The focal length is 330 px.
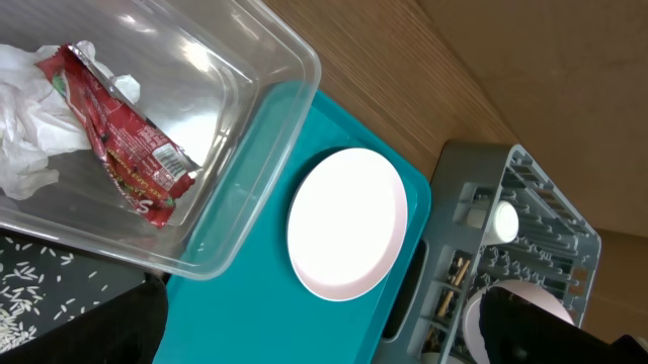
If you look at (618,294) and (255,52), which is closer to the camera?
(255,52)

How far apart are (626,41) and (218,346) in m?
0.566

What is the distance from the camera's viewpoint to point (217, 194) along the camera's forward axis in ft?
1.011

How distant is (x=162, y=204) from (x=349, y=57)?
10.67 inches

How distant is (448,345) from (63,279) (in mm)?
411

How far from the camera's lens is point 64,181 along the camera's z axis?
24.9cm

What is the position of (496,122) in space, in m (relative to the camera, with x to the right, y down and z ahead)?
(0.320, -0.113, 0.613)

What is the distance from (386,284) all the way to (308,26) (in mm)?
355

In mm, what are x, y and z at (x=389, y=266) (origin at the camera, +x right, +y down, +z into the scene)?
(87, 114, 451)

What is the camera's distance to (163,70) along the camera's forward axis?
28.1 cm

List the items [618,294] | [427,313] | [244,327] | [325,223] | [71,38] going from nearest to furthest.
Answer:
[71,38]
[244,327]
[325,223]
[427,313]
[618,294]

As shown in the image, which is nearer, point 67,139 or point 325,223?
point 67,139

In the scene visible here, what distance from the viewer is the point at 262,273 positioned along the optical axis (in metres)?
0.357

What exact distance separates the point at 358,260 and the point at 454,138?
0.868 ft

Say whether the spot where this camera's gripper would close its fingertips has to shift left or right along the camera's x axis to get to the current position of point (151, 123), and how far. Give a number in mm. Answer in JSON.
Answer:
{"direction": "left", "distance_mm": 132}

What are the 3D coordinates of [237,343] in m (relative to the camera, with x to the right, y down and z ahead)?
(-0.094, 0.170, 0.348)

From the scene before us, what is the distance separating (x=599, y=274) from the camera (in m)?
0.906

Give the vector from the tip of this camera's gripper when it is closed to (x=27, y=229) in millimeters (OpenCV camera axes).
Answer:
(-181, -6, 104)

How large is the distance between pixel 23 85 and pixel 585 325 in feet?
4.047

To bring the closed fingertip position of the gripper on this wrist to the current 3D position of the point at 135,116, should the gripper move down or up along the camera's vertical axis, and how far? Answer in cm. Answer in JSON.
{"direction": "up", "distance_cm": 8.2}

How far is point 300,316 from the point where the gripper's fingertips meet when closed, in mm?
324

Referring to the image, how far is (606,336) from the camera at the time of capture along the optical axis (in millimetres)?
865

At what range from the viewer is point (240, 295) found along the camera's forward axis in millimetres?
345

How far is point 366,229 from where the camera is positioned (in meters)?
0.434

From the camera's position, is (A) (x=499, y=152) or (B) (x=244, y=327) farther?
(A) (x=499, y=152)

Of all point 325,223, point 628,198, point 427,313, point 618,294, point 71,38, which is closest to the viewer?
point 71,38

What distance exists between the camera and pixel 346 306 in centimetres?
43.4
